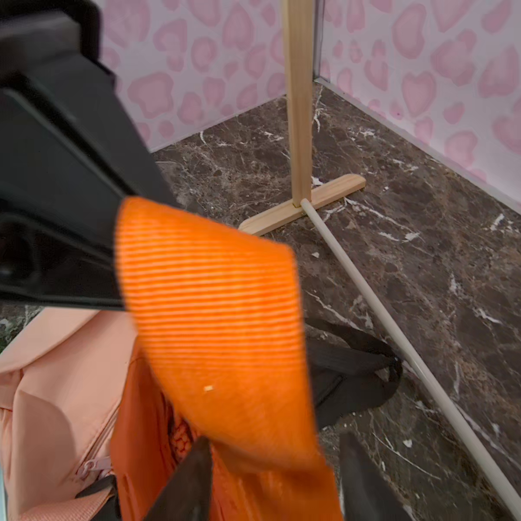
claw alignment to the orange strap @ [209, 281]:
2 cm to the left / 6 cm up
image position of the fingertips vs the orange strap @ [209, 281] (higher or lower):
lower
